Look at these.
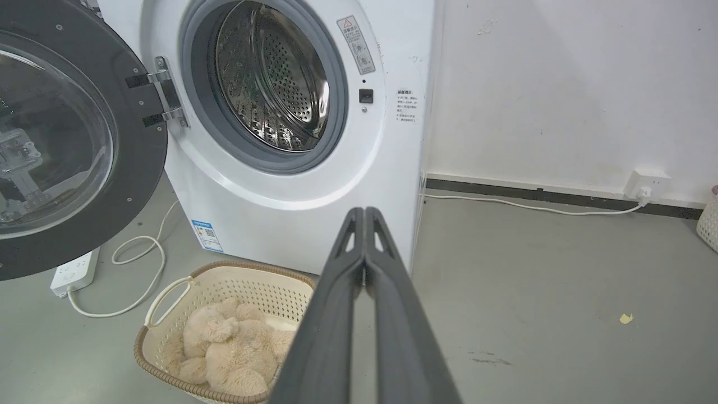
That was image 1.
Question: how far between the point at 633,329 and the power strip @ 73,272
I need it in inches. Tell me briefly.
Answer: roughly 57.0 inches

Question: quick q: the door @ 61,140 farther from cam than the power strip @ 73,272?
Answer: No.

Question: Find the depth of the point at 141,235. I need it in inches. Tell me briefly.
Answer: Its depth is about 36.8 inches.

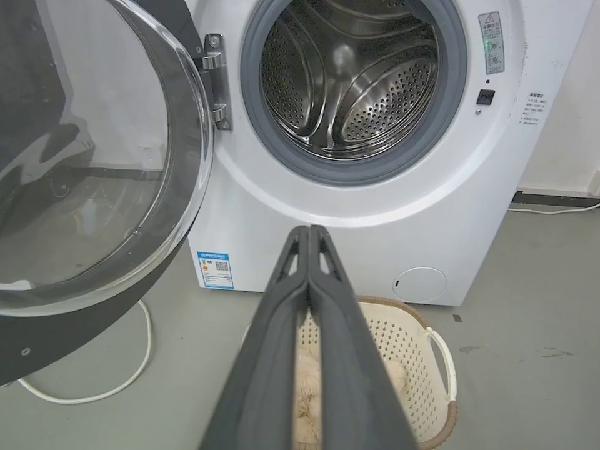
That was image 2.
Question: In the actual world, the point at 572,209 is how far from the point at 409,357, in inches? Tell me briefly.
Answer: Straight line: 39.9 inches.

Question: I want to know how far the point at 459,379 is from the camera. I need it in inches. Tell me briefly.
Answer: Depth: 22.8 inches.

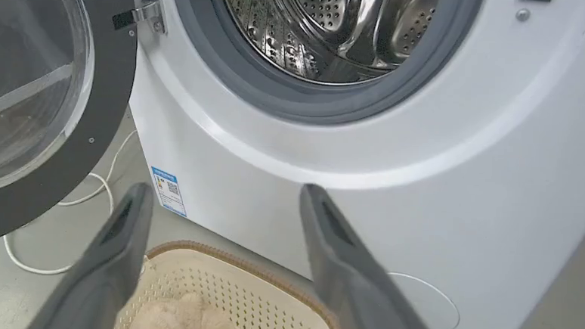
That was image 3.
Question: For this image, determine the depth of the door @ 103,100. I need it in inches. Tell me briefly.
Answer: Around 17.8 inches.

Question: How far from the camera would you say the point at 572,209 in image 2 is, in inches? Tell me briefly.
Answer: Somewhere near 41.4 inches.

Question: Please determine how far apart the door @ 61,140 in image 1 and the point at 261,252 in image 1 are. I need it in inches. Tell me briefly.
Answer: Approximately 17.6 inches.

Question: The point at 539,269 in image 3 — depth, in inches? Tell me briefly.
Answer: Around 16.1 inches.

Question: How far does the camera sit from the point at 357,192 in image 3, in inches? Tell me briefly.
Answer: Roughly 18.4 inches from the viewpoint.

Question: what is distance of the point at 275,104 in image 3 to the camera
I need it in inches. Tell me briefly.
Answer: Estimated at 19.0 inches.

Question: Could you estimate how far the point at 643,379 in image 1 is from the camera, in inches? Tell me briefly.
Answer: Close to 19.4 inches.

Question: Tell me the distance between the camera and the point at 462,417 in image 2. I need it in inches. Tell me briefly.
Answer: Maybe 20.5 inches.

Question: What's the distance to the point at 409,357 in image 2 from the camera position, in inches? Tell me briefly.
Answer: Close to 21.0 inches.

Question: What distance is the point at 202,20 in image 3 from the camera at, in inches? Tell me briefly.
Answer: About 18.6 inches.

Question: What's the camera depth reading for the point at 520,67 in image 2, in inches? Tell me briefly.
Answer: Depth: 15.8 inches.

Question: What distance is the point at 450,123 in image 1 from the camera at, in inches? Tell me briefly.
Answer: About 36.5 inches.

